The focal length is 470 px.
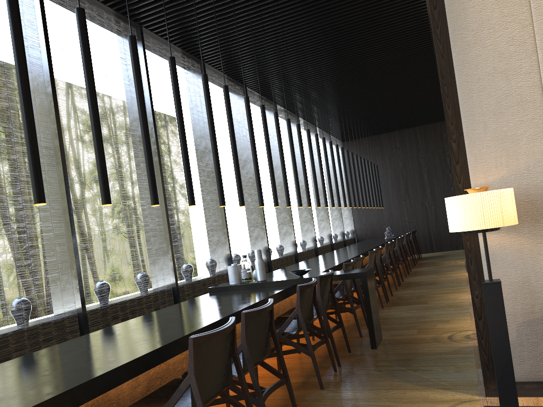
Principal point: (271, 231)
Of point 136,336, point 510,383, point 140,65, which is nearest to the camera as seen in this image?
point 510,383

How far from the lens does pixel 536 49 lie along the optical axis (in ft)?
9.50

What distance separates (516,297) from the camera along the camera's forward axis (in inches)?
118

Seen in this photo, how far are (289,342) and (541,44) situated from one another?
2658 mm

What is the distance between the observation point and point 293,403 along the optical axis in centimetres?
311

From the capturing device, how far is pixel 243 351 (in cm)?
274

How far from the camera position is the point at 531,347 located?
2.97m

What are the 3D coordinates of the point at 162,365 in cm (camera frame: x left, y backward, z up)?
(75, -321, -92)

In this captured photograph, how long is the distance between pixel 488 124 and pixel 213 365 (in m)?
2.26

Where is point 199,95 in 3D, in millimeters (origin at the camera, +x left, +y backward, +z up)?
(1086, -7042, 2036)

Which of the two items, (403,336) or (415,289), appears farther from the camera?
(415,289)

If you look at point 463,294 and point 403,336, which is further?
point 463,294

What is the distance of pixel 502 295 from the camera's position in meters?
2.71

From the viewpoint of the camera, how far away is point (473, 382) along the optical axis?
336 cm

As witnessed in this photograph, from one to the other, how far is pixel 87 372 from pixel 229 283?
3086 mm

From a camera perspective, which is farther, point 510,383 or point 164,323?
point 164,323

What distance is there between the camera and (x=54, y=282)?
4.02 m

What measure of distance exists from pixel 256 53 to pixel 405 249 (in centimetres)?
633

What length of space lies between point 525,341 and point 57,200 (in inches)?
151

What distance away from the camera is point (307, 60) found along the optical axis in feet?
24.6

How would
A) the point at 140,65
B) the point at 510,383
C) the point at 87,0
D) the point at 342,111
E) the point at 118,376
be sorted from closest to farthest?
1. the point at 118,376
2. the point at 510,383
3. the point at 87,0
4. the point at 140,65
5. the point at 342,111

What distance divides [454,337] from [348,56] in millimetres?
4991

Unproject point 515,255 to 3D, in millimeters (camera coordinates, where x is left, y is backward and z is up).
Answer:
(-1550, -2985, -155)
